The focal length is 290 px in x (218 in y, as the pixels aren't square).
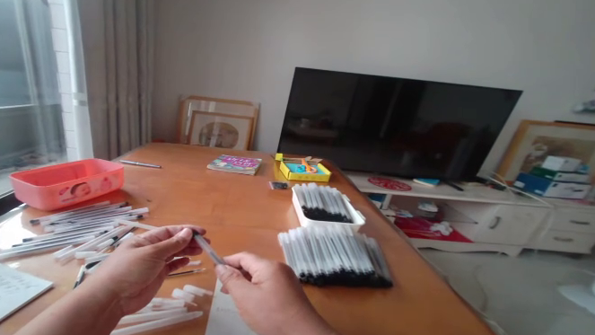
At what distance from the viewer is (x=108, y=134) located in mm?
1131

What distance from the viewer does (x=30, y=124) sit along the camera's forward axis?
42.88 inches

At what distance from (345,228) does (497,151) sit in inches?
84.90

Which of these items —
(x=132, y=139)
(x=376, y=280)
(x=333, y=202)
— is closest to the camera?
(x=376, y=280)

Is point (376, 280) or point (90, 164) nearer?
point (376, 280)

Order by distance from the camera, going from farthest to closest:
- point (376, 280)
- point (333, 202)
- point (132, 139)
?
point (132, 139) > point (333, 202) > point (376, 280)

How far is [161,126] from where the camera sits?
161.8 centimetres

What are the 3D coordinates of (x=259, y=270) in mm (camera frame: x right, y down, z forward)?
(-43, 145, 306)

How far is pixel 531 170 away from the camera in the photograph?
2392mm

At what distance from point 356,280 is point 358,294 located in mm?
27

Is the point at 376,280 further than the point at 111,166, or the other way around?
the point at 111,166

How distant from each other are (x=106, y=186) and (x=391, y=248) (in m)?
0.648

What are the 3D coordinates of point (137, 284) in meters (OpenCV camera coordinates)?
(-0.162, 0.157, 0.269)

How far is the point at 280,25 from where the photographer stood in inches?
79.09

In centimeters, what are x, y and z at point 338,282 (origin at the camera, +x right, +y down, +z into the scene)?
(5.9, 23.3, 46.2)

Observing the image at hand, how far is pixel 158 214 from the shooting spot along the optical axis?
58.0 cm

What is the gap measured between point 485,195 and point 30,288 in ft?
7.820

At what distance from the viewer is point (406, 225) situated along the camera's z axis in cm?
220.5

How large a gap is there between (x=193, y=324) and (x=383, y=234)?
46.1 centimetres

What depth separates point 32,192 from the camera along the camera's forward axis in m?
0.485

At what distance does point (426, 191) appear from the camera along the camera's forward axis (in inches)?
76.36

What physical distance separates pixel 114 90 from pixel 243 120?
821mm
